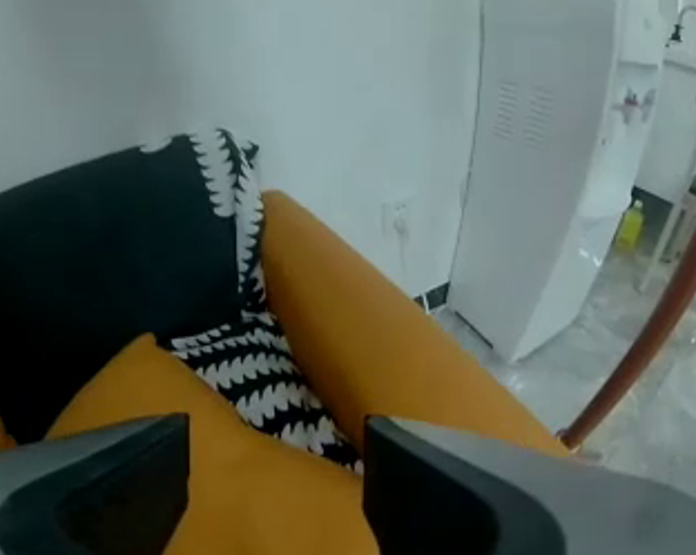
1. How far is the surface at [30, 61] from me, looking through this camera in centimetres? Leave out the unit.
24.5
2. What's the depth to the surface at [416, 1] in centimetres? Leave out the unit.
47.3
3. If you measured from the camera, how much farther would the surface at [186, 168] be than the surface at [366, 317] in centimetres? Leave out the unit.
8.9
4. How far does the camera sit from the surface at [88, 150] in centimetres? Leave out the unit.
34.2
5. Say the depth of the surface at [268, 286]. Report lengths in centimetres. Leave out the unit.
42.6
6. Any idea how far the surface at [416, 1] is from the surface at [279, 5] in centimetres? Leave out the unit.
24.9
